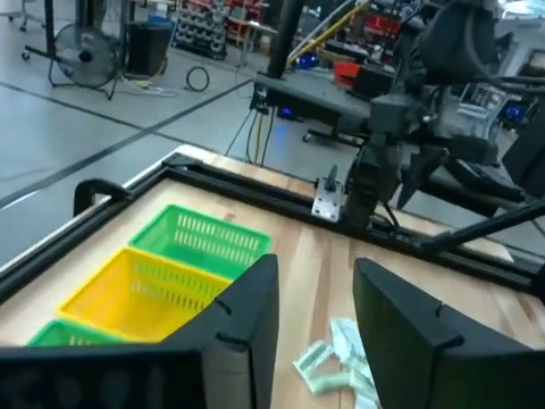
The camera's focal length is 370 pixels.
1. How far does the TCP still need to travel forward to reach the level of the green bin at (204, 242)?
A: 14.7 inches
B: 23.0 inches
A
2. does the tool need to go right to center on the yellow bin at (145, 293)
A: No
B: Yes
A
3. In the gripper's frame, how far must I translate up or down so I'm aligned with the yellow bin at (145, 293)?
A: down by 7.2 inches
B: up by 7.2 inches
A
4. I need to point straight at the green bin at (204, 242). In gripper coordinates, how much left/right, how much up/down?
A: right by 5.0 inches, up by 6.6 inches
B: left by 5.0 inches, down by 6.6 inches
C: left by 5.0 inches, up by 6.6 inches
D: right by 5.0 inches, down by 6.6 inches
B
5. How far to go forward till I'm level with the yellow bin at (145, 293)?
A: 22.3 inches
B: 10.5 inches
B
